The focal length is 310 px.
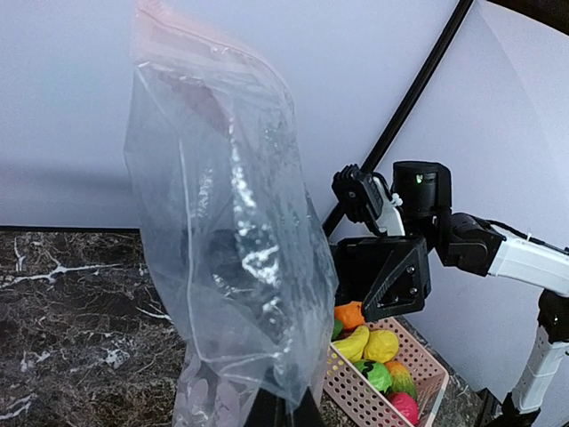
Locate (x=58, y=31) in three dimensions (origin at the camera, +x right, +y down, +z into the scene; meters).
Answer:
(-0.291, -0.244, 0.281)

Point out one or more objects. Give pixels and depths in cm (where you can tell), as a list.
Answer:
- basket (356, 400): 39.3 cm
- bag (231, 249)

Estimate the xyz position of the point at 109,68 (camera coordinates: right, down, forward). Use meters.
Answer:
(-0.242, -0.212, 0.361)

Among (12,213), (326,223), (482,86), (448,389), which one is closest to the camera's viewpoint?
(12,213)

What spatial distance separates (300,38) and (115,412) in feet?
2.151

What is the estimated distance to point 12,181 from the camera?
13.85 inches

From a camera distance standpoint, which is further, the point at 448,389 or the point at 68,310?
the point at 448,389

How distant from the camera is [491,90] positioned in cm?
66.2

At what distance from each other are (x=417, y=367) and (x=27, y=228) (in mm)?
752

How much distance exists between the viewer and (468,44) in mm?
692

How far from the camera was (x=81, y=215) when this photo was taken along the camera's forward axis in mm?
470

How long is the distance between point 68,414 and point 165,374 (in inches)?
5.50

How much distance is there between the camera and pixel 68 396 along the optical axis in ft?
0.793

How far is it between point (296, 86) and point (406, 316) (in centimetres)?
70.5

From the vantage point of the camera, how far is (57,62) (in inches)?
12.07

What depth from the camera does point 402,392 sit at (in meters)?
0.395

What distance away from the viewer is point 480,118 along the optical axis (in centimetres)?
69.2

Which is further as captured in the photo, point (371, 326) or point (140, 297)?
point (371, 326)
